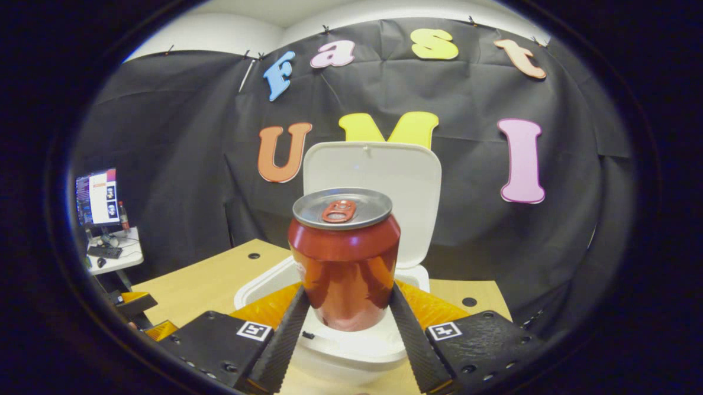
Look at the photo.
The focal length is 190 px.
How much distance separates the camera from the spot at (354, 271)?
approximately 83 millimeters
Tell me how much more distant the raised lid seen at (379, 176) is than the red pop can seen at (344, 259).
approximately 167 millimeters
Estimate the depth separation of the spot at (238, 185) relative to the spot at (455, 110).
approximately 424 millimeters
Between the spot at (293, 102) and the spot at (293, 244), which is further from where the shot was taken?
the spot at (293, 102)
